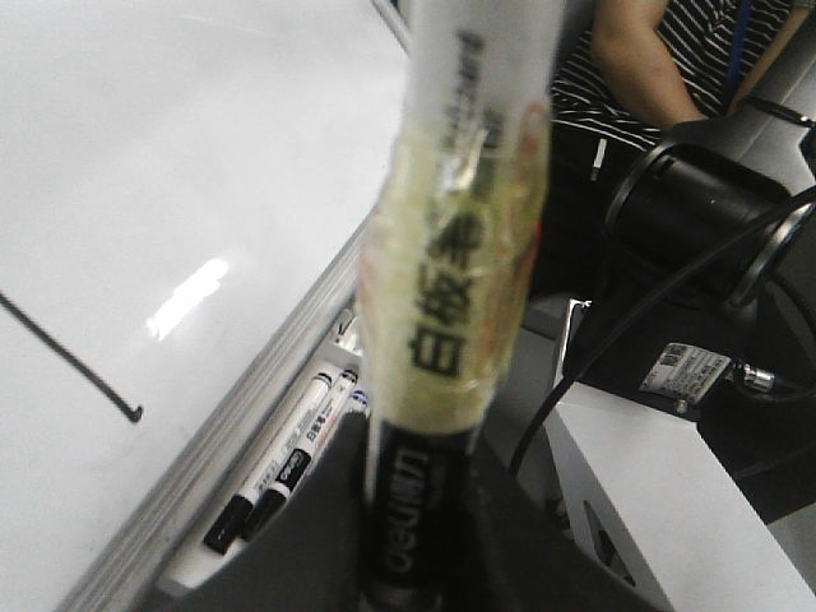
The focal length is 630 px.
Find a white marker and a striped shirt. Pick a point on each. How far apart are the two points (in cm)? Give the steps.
White marker: pixel (459, 255), depth ≈ 7.4 cm
Striped shirt: pixel (698, 54), depth ≈ 101.5 cm
Difference in the image plane ≈ 58.1 cm
Depth difference = 101.5 − 7.4 = 94.1 cm
Straight-line distance = √(difference in the image plane² + depth difference²) = √(58.1² + 94.1²) = 110.6 cm
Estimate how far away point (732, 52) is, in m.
1.022
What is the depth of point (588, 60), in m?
1.058
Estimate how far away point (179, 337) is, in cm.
24.3
